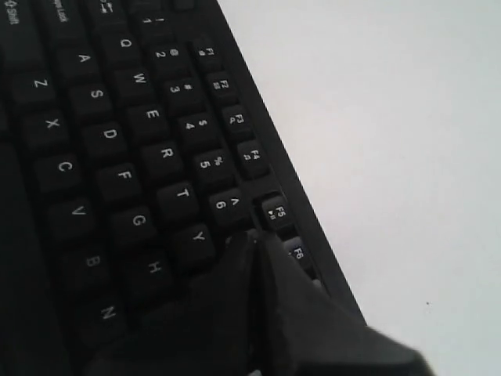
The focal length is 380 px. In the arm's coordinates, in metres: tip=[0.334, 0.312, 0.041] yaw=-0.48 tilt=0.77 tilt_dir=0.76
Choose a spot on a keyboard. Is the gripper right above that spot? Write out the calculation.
Keyboard: at (143, 153)
Where the gripper would land: (227, 288)
Gap right in the image ≈ -0.037 m
Gap up in the image ≈ 0.051 m
Image right, in the arm's axes = (cos(yaw), sin(yaw)) = (cos(-0.48), sin(-0.48)) = (0.887, -0.462)
Image up, in the arm's axes = (-sin(yaw), cos(yaw)) = (0.462, 0.887)
Move = gap right × image right + gap up × image up = -0.037 × (0.887, -0.462) + 0.051 × (0.462, 0.887) = (-0.009, 0.062) m
New position = tip + move = (0.334, 0.312) + (-0.009, 0.062) = (0.325, 0.374) m
Distance to move = √((-0.009)² + 0.062²) = 0.063 m
Lined up (within 0.02 m)? 0.063 ≥ 0.02, so no
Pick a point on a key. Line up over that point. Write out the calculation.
Key: at (72, 221)
Where the gripper would land: (227, 288)
Gap right in the image ≈ -0.058 m
Gap up in the image ≈ 0.021 m
Image right, in the arm's axes = (cos(yaw), sin(yaw)) = (cos(-0.48), sin(-0.48)) = (0.887, -0.462)
Image up, in the arm's axes = (-sin(yaw), cos(yaw)) = (0.462, 0.887)
Move = gap right × image right + gap up × image up = -0.058 × (0.887, -0.462) + 0.021 × (0.462, 0.887) = (-0.042, 0.045) m
New position = tip + move = (0.334, 0.312) + (-0.042, 0.045) = (0.292, 0.357) m
Distance to move = √((-0.042)² + 0.045²) = 0.062 m
Lined up already (within 0.02 m)? 0.062 ≥ 0.02, so no
